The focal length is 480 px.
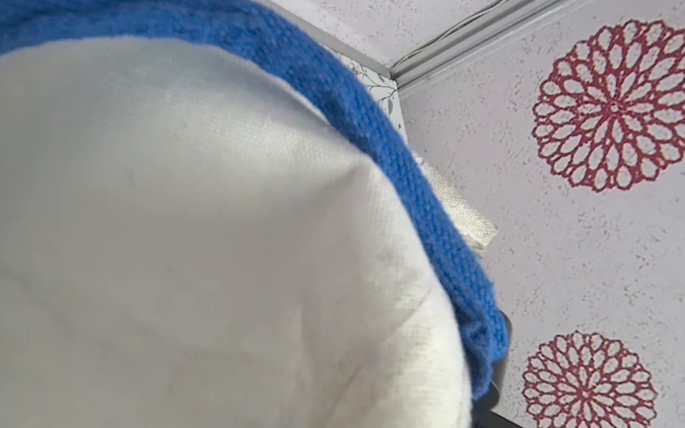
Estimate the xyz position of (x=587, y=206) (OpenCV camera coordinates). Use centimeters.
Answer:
(34.3, -0.5, 70.9)

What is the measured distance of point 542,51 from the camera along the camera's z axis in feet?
2.500

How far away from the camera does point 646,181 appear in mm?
669

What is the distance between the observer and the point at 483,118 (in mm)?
809

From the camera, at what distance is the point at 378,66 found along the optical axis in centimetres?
81.8

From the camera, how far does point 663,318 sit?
0.640 metres

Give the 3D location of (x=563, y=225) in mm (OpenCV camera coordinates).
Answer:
(318, 21, 726)

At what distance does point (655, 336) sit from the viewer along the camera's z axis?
2.111ft

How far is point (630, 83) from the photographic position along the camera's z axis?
690 millimetres

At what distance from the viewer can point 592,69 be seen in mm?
721

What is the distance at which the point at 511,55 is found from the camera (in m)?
0.790

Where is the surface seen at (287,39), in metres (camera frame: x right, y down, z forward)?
(-0.013, -0.037, 0.119)
